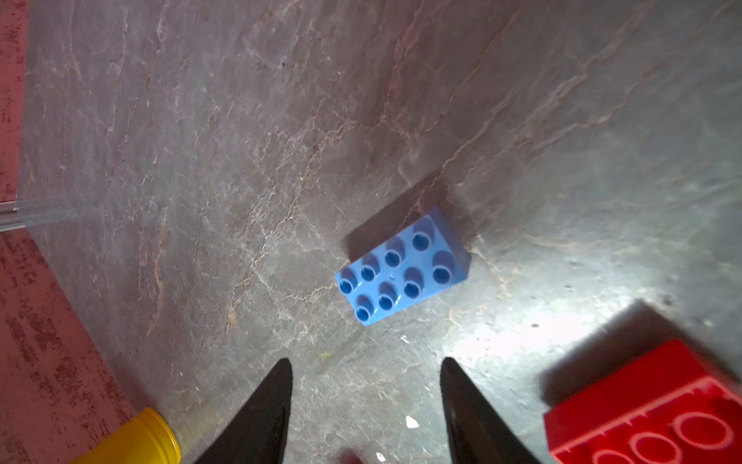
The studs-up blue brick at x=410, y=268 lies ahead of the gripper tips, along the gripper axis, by 3.9 cm.
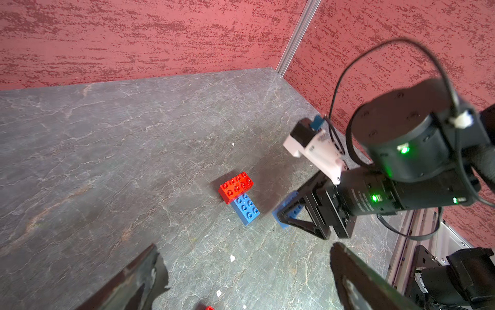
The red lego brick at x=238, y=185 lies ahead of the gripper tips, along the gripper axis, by 20.9 cm.
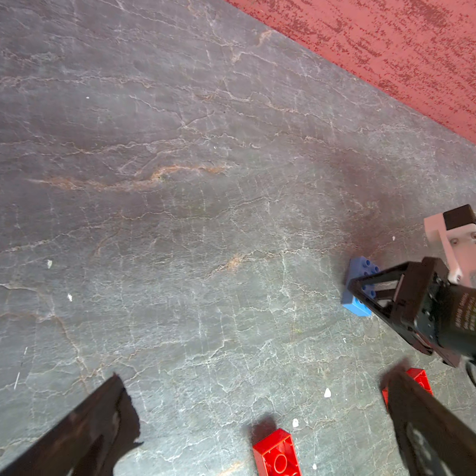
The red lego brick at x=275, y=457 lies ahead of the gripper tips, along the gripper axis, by 6.2 cm.
